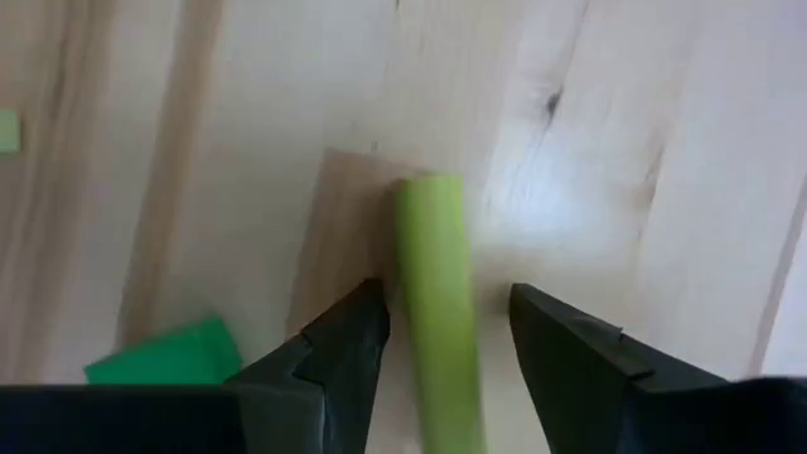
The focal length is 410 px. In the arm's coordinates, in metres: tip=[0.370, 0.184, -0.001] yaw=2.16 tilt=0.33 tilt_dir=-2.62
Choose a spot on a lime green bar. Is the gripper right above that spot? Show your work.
Lime green bar: pixel (434, 296)
Where the gripper would land: (449, 300)
Offset right in the image ≈ -0.005 m
Offset up in the image ≈ 0.005 m
Image right, in the arm's axes = (cos(yaw), sin(yaw)) = (cos(2.16), sin(2.16)) = (-0.556, 0.831)
Image up, in the arm's axes = (-sin(yaw), cos(yaw)) = (-0.831, -0.556)
Move = offset right × image right + offset up × image up = -0.005 × (-0.556, 0.831) + 0.005 × (-0.831, -0.556) = (-0.001, -0.007) m
Target = tip + move = (0.370, 0.184) + (-0.001, -0.007) = (0.369, 0.177) m
Length of the move = √((-0.001)² + (-0.007)²) = 0.007 m
Lined up (within 0.02 m)? 0.007 < 0.02, so yes
